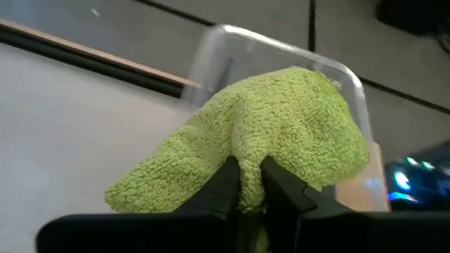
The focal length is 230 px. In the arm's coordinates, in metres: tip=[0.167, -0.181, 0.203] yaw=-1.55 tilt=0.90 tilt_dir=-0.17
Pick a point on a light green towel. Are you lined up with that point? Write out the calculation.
Light green towel: pixel (281, 133)
Going straight down, the gripper lands at: (249, 165)
Error right in the picture ≈ 0.014 m
Error up in the picture ≈ 0.014 m
Picture right, in the arm's axes = (cos(yaw), sin(yaw)) = (cos(-1.55), sin(-1.55)) = (0.021, -1.000)
Picture up, in the arm's axes = (-sin(yaw), cos(yaw)) = (1.000, 0.021)
Move = error right * picture right + error up * picture up = 0.014 * (0.021, -1.000) + 0.014 * (1.000, 0.021) = (0.014, -0.014) m
Target = tip + move = (0.167, -0.181) + (0.014, -0.014) = (0.181, -0.195) m
Length of the move = sqrt(0.014^2 + (-0.014)^2) = 0.01980 m
Lined up (within 0.02 m)? 0.01980 < 0.02, so yes
